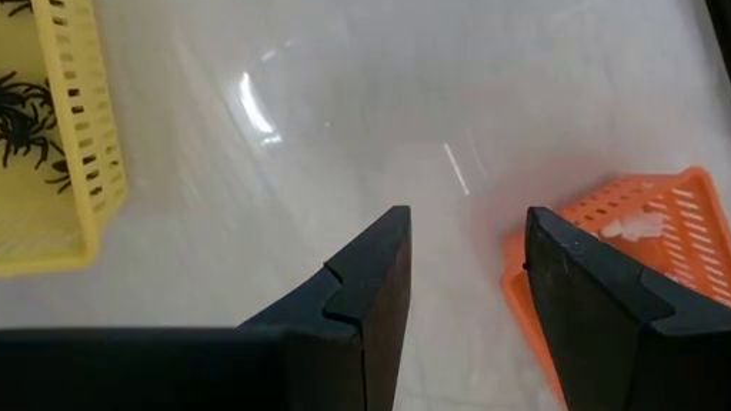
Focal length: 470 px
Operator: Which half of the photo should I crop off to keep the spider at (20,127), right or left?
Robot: right
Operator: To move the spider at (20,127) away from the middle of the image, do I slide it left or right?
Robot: left
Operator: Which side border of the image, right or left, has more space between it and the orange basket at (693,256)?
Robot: left
